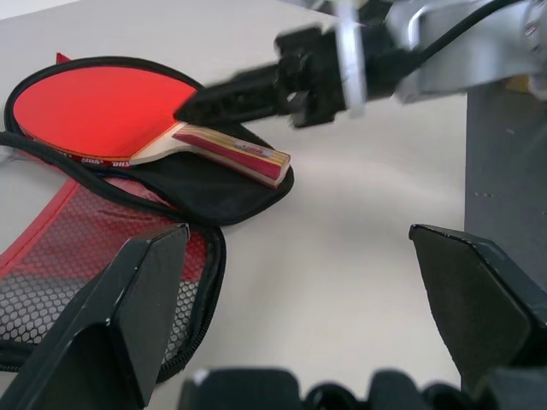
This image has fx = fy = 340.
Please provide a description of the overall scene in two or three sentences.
A table tennis paddle with a red face rests on an open black and red case with a mesh section, on a white surface. Another robotic gripper, black with a grey arm and a cable, reaches in from the upper right above the paddle's handle. Two dark gripper fingers are visible in the foreground at the left and right of the view.
Between the case near (225,193) and the spot at pixel (276,159), how far is it? I need it in inches. Just the number.
1.9
How far away from the viewer does the spot at pixel (267,141) sit? I need it in inches. Just the number.
12.5
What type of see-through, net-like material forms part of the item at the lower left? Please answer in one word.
Mesh
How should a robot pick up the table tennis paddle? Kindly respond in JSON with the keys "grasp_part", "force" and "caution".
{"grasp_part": "handle", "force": "moderate", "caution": "Avoid scraping the rubber face and avoid catching the fabric beneath the paddle."}
